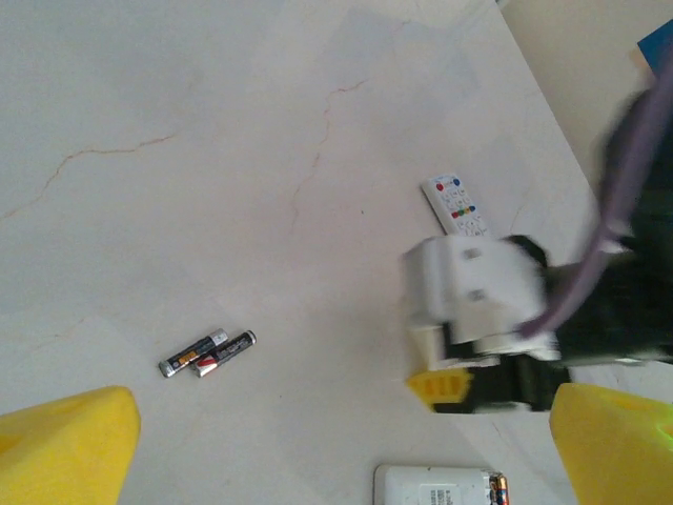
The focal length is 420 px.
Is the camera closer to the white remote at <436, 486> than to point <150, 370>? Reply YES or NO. NO
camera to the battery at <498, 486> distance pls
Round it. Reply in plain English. Close to 33 cm.
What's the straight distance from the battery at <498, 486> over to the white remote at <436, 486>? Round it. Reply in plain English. Roughly 7 cm.
